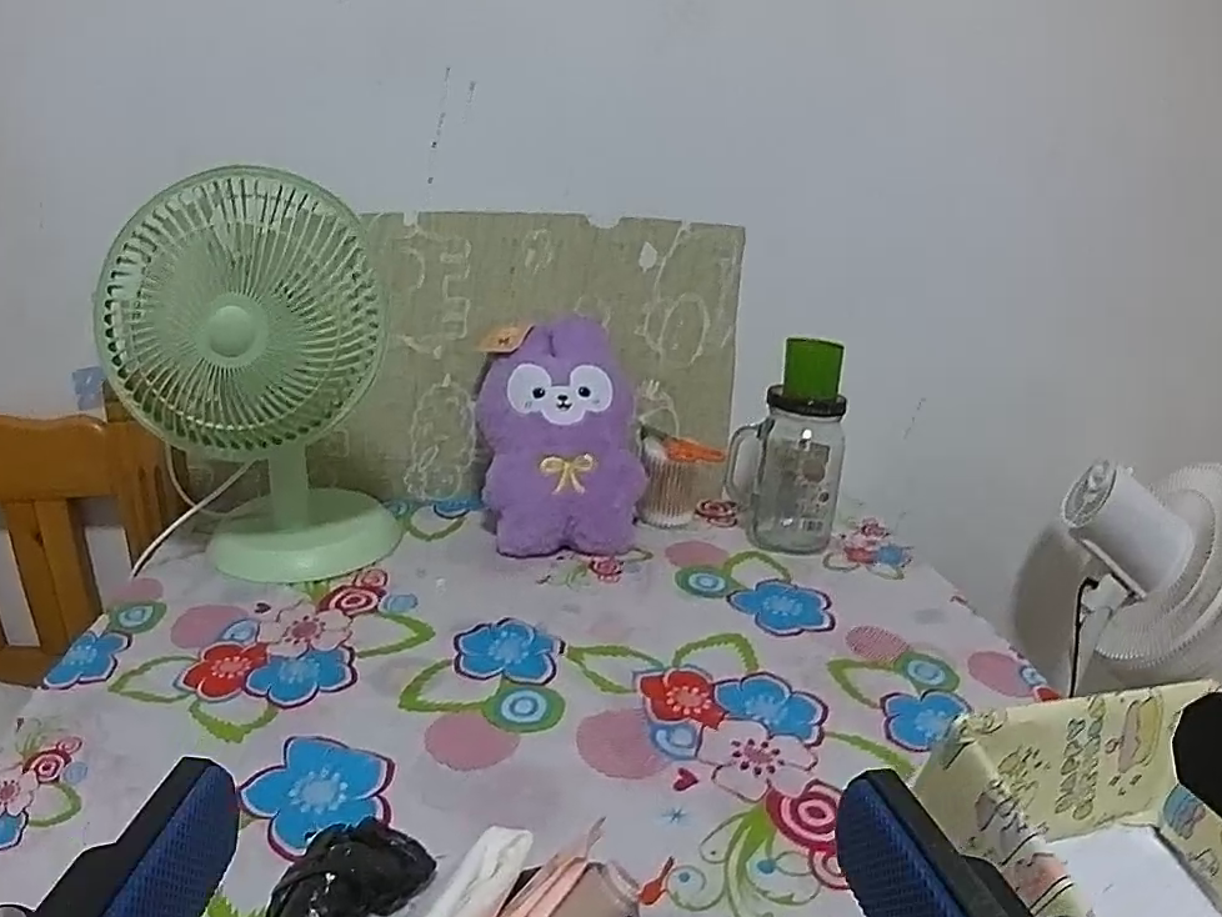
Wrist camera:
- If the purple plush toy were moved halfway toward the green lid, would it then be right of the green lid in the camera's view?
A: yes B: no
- B: no
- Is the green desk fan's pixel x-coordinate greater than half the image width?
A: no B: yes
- A: no
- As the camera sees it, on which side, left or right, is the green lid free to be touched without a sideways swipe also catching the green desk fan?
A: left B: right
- B: right
